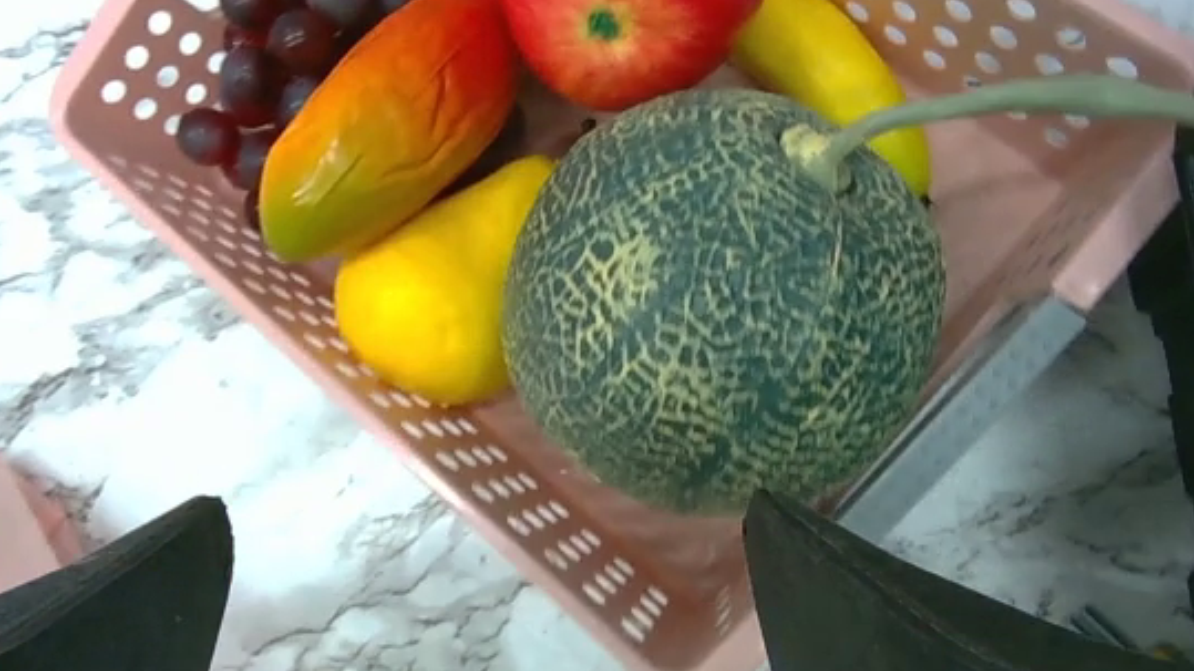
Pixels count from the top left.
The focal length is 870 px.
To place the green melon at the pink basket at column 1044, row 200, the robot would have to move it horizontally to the right in the image.
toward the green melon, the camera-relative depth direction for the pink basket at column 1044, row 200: closer
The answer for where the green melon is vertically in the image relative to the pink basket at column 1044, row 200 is down.
